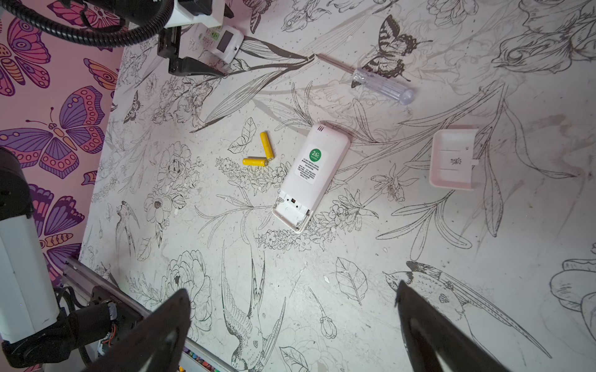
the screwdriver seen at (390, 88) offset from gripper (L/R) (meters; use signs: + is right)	0.112
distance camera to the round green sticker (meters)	0.262
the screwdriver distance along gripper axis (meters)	0.191
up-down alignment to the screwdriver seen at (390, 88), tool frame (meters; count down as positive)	-0.069
